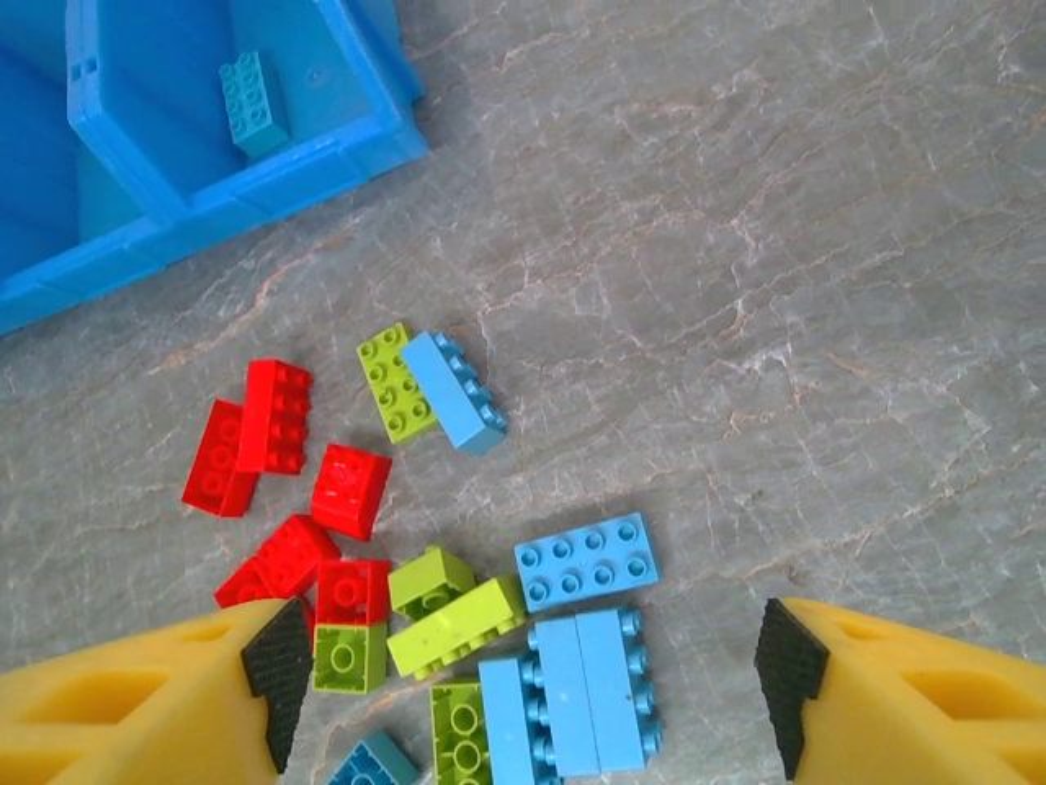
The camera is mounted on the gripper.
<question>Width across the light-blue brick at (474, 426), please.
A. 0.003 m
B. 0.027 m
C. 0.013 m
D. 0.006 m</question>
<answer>B</answer>
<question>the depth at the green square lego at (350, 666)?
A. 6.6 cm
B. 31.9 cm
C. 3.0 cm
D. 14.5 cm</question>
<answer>B</answer>
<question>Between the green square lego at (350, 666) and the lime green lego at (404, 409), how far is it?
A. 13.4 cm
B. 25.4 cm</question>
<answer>A</answer>
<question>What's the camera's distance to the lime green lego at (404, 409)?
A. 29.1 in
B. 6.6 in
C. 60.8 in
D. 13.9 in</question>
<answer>D</answer>
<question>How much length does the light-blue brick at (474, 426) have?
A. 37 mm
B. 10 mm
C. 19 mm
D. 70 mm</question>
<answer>D</answer>
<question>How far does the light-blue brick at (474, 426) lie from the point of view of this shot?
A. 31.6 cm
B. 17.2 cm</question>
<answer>A</answer>
